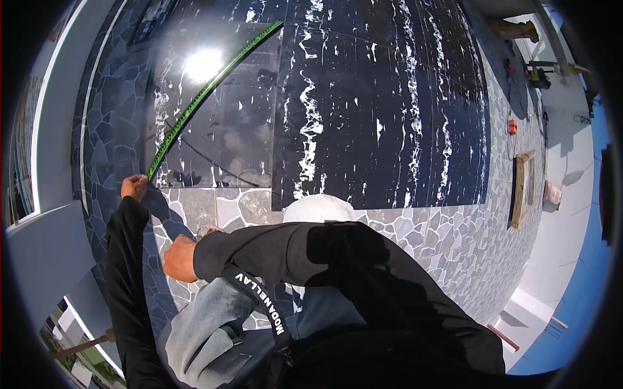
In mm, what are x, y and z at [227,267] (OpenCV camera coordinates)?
(-114, 101, 250)

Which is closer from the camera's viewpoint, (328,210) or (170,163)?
(328,210)

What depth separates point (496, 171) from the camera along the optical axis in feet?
2.856

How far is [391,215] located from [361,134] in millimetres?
313

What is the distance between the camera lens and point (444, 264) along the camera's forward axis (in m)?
0.856

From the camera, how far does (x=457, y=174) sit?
2.431ft

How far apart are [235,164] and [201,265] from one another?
334 mm

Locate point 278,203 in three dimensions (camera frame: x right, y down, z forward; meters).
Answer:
(-0.091, 0.024, 0.575)

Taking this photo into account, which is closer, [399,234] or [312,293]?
[312,293]

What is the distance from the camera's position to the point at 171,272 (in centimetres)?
27.0

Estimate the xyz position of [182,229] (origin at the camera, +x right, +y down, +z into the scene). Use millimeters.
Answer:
(-396, 106, 528)

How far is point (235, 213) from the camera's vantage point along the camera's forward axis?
1.829 feet

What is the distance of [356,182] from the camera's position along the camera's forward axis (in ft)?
2.036

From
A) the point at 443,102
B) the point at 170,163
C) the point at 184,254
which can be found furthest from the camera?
the point at 443,102

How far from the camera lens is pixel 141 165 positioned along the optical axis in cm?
44.6

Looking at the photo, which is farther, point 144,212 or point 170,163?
point 170,163

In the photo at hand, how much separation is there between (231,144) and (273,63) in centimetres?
26.8

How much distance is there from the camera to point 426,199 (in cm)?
71.3

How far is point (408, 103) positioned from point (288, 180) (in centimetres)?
51.3

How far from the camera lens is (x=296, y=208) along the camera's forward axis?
0.348m

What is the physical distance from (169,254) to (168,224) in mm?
299

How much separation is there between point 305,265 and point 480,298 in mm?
2184

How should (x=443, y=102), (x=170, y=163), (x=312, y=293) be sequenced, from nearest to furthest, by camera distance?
(x=312, y=293) → (x=170, y=163) → (x=443, y=102)
